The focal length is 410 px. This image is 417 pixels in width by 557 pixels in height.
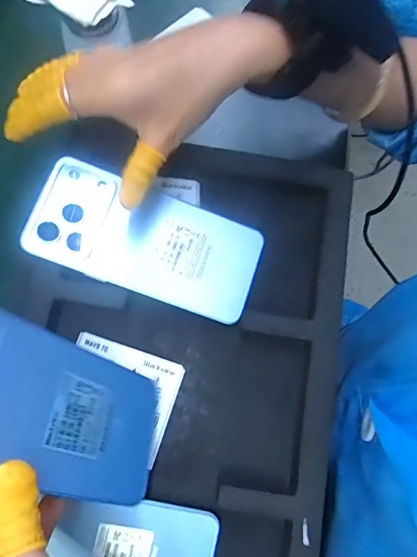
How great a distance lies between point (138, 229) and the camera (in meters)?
0.299

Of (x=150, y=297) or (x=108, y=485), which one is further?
(x=150, y=297)

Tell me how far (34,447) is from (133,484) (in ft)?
0.235

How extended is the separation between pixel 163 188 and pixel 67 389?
0.561 ft

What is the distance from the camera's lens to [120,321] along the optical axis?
0.296 m

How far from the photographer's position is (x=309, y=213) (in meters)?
0.319

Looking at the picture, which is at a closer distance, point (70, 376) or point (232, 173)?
point (70, 376)

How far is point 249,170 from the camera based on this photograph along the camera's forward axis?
0.317 m

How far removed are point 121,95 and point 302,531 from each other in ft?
0.947

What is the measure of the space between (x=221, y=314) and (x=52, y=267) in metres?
0.124

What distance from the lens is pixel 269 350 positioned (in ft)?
0.970

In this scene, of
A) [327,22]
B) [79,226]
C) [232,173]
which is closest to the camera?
[327,22]

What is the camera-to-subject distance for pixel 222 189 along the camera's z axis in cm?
32.7

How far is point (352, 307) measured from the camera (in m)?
0.545

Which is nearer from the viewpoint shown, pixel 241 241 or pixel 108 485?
pixel 108 485

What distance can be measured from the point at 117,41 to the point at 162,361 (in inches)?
9.83

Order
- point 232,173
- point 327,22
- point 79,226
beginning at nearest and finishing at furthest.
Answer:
point 327,22 → point 79,226 → point 232,173

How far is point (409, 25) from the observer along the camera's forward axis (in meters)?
0.695

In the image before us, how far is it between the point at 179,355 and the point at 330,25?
224 mm

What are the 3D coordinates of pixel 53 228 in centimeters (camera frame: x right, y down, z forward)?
(-10.7, -3.4, 28.6)

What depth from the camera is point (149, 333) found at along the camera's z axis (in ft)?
0.983

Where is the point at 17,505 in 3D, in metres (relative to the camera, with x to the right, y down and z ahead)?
(-0.081, 0.097, 0.176)

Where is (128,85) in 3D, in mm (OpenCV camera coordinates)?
(-45, -109, 235)
